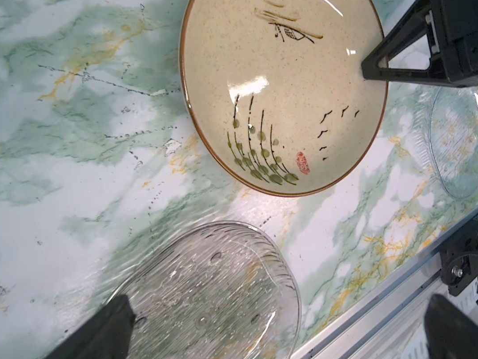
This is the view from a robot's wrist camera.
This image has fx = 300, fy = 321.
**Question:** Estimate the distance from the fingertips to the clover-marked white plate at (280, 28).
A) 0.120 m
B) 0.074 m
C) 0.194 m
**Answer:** C)

